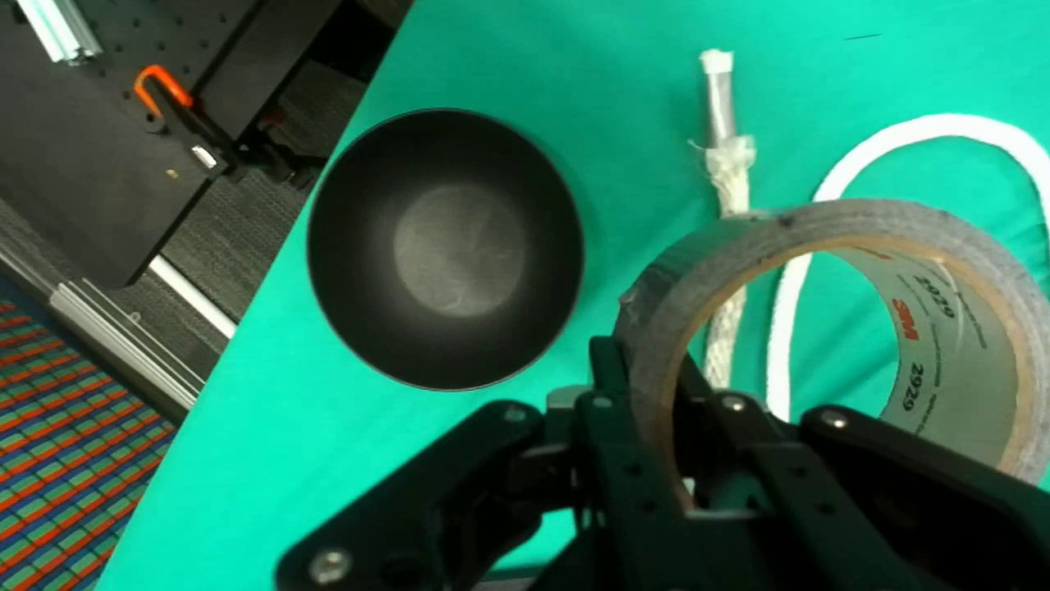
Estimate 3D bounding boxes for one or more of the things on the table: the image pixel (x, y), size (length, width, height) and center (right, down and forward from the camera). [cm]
- black bowl: [445, 249]; [16.5, 16.5, 6.4]; [-4.7, -3.0, 39.7] cm

